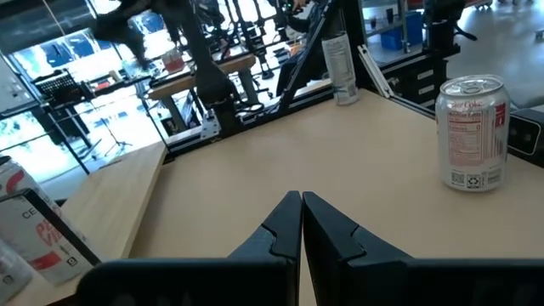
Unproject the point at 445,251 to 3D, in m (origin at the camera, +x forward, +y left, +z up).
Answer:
(0.273, -0.171, -0.095)

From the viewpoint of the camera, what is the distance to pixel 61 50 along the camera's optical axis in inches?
129.46

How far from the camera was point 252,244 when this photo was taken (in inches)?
2.54

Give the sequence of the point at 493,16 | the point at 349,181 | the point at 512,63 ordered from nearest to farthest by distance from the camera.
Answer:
the point at 349,181
the point at 512,63
the point at 493,16

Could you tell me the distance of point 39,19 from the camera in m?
3.268

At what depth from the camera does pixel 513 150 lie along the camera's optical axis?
1.173ft

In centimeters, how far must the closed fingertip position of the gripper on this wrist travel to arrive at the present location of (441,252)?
24.0

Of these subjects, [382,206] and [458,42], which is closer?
[382,206]

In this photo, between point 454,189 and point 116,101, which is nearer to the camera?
point 454,189

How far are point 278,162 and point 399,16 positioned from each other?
3.999 metres

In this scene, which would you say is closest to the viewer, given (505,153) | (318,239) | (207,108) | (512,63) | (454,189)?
(318,239)

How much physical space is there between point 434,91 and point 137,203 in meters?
0.792

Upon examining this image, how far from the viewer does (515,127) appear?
1.145ft

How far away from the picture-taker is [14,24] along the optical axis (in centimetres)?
322.3

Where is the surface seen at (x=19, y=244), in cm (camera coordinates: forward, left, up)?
(28.9, 27.0, -9.4)

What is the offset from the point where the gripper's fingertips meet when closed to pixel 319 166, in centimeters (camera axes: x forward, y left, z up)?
(36.1, -6.6, 0.2)

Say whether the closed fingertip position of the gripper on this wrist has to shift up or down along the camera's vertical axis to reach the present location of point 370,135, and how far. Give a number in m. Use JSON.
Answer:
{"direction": "up", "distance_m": 0.057}

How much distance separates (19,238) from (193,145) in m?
0.431

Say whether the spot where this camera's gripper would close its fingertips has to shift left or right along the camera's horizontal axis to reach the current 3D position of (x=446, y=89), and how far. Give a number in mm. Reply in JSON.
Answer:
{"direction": "right", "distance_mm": 179}

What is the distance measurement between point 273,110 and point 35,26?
4.104 m

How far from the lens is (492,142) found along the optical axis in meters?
0.285

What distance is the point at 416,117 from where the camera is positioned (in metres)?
0.517

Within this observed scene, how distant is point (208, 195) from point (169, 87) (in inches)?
62.49

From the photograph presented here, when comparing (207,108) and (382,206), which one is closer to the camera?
(382,206)

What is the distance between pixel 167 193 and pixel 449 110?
1.617ft

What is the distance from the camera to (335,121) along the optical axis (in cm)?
60.3

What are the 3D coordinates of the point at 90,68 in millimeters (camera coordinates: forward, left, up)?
(3359, 2272, 1082)
